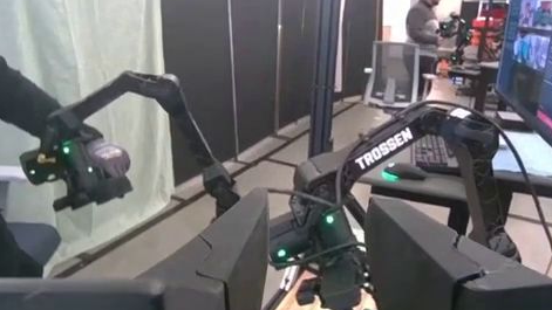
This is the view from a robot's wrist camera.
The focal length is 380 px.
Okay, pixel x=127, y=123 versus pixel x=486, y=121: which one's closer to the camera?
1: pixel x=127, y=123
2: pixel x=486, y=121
2
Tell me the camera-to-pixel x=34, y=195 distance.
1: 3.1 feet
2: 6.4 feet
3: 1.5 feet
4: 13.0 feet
2
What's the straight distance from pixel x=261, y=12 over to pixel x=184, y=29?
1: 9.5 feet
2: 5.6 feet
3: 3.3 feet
3
